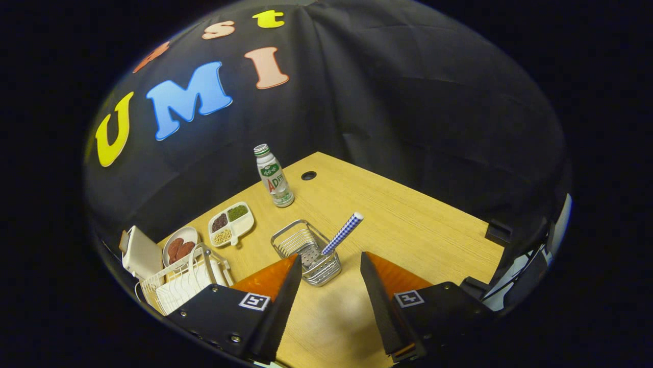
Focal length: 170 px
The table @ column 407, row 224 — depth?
13.3 inches from the camera.
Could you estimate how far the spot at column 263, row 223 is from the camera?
16.9 inches from the camera.
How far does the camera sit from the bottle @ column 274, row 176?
Roughly 16.1 inches from the viewpoint.
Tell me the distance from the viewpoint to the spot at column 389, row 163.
33.6 inches.
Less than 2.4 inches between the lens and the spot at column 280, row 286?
nope
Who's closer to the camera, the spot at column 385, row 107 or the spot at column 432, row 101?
The spot at column 432, row 101 is closest.
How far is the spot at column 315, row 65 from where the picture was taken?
26.3 inches.
